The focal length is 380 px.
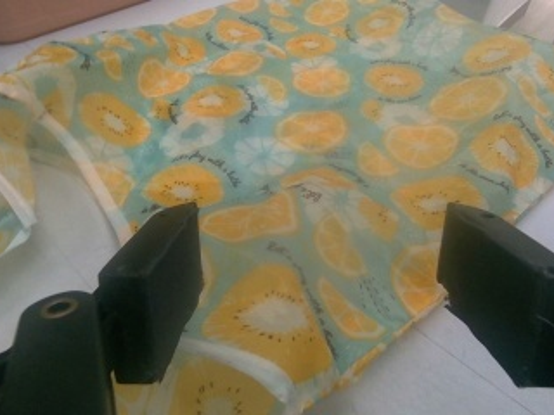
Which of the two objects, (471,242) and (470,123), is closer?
(471,242)

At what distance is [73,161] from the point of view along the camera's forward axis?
0.780 ft

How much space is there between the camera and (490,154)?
0.225 metres

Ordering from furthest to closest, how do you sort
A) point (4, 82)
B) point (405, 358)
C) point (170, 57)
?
point (170, 57) > point (4, 82) > point (405, 358)

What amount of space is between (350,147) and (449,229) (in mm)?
158

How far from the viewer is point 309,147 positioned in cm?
24.9

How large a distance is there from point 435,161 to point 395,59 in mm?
125

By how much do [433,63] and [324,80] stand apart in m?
0.089

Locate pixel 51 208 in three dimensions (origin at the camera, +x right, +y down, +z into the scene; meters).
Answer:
(-0.131, 0.001, 0.220)

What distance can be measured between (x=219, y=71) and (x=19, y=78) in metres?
0.143

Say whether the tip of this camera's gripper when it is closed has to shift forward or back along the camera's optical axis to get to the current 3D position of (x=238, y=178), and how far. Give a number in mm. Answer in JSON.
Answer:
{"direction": "forward", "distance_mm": 120}

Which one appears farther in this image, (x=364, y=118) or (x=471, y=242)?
(x=364, y=118)

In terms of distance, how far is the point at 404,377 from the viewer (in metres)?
0.155

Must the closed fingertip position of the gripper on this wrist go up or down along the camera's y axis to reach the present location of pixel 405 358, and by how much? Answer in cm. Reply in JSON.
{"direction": "down", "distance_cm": 5.7}

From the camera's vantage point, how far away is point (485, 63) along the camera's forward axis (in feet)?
0.931

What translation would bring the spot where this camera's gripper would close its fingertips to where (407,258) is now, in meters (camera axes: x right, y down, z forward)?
(0.052, 0.016, 0.069)

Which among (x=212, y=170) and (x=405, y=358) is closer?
(x=405, y=358)

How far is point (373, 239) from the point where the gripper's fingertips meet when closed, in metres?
0.083

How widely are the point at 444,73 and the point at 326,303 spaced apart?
0.221 meters

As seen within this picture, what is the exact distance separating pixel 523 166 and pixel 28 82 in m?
0.303

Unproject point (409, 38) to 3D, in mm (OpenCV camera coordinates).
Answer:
(115, -147, 323)

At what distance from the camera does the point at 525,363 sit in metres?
0.069

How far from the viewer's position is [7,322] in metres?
0.174

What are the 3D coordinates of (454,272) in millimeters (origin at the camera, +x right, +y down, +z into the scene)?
(44, 16, 92)

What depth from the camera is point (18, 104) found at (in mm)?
217

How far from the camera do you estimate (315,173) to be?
8.91 inches

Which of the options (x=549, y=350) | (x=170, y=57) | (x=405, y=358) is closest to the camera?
(x=549, y=350)
